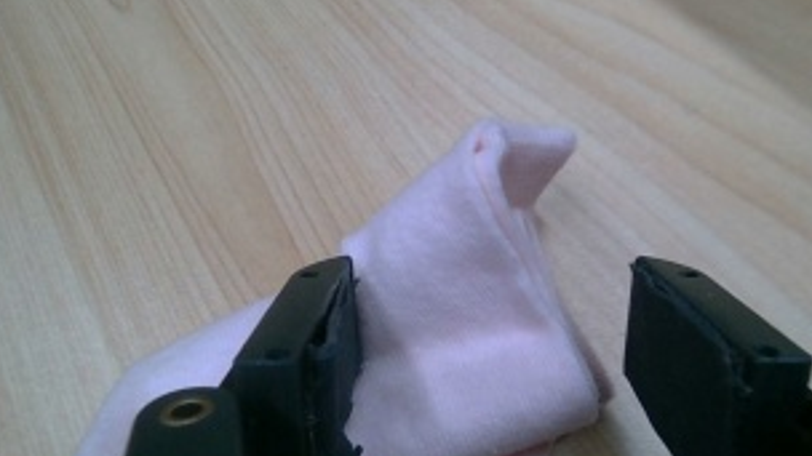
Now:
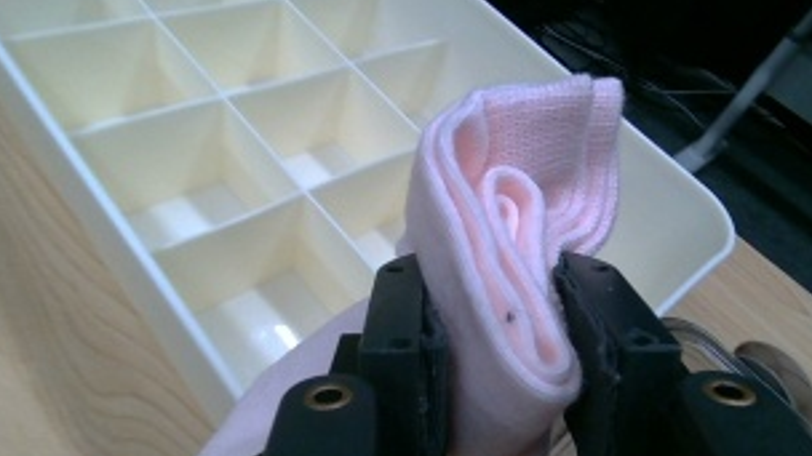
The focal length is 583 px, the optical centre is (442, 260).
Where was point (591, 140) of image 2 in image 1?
moved
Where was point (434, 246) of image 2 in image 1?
moved
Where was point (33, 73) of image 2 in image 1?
out of view
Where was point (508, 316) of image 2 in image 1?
moved
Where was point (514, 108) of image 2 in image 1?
moved
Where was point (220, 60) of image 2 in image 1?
out of view
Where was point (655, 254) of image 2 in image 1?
out of view
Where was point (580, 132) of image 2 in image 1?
moved
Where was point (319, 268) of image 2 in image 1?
out of view
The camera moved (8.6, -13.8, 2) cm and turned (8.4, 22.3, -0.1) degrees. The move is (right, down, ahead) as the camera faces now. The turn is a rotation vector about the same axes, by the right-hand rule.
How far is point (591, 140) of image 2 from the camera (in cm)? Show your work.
Same point in image 1: it moved, so can't triangulate
Depth by eye: about 10.9 cm
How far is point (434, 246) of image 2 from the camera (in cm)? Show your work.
Same point in image 1: it moved, so can't triangulate
Depth by eye: about 8.8 cm
